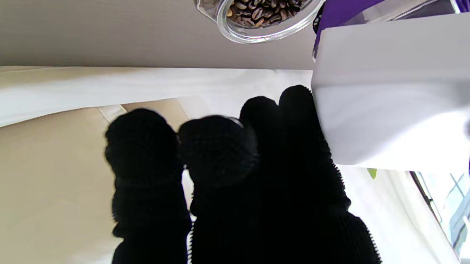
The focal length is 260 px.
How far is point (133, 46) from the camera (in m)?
0.378
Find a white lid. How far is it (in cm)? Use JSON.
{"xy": [411, 85], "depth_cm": 8.6}
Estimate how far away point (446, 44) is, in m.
0.087
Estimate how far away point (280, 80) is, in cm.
67.8
